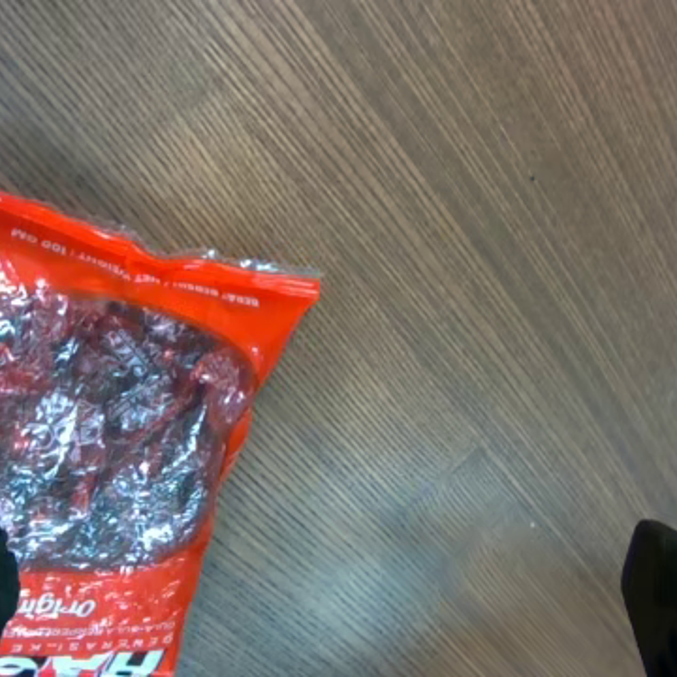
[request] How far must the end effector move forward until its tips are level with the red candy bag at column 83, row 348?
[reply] ~66 mm.
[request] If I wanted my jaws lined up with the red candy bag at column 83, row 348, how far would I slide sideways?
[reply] Left by 59 mm.
